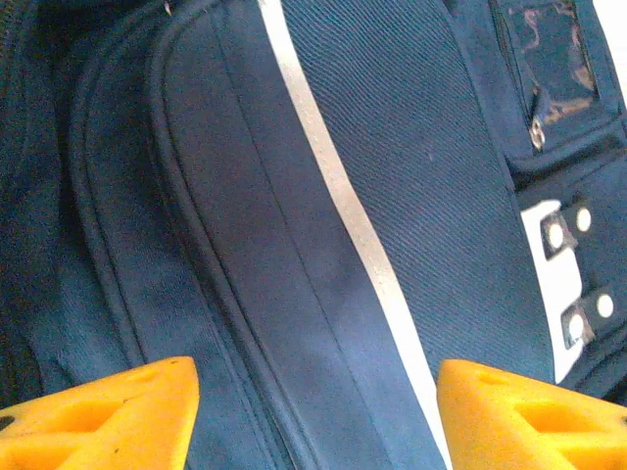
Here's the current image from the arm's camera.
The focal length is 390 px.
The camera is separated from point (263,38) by 138 millimetres.
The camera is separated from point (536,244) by 222 millimetres.
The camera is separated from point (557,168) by 246 millimetres.
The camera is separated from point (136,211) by 123 millimetres.
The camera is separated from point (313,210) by 142 millimetres.
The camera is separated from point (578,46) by 274 millimetres.
